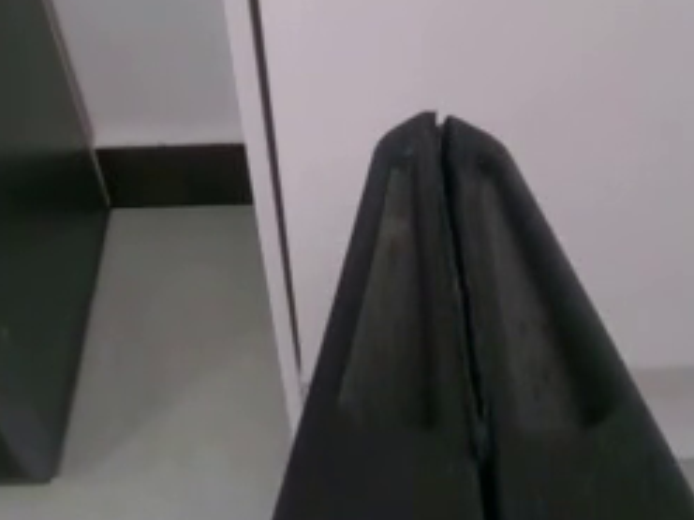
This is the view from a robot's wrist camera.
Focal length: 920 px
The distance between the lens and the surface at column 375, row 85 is 17.5 inches.
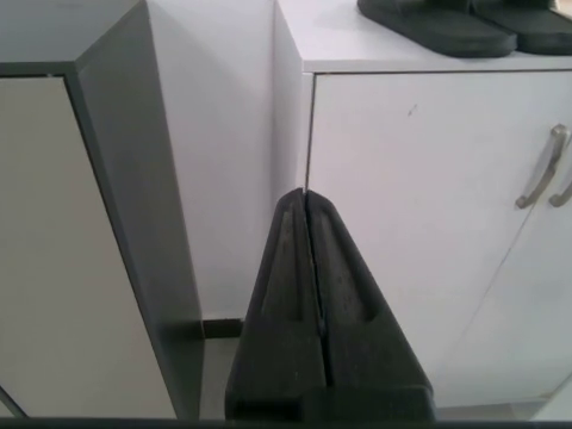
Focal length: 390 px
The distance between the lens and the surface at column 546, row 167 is 17.8 inches.
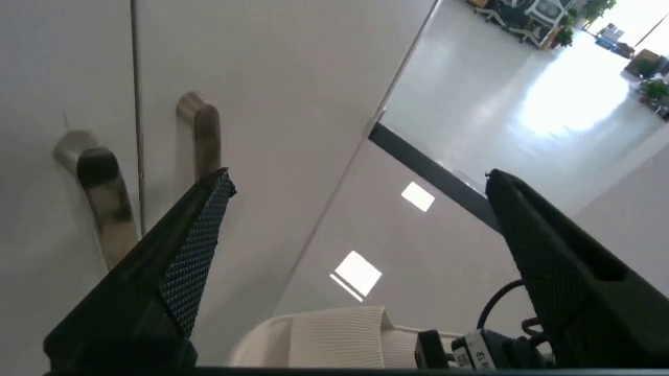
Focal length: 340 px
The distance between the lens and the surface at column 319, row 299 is 42.2 inches.
